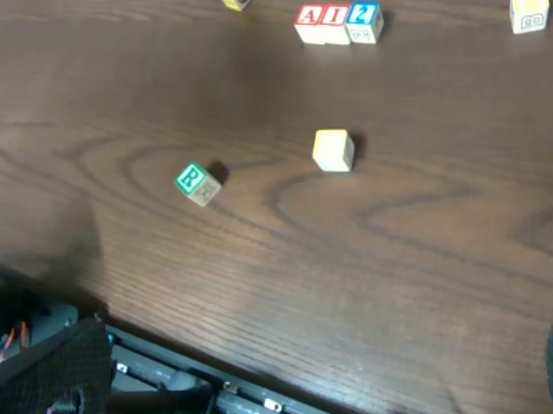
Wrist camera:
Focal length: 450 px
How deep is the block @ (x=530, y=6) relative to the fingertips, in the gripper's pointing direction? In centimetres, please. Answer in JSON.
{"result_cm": 37.5}
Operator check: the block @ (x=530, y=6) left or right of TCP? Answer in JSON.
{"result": "right"}
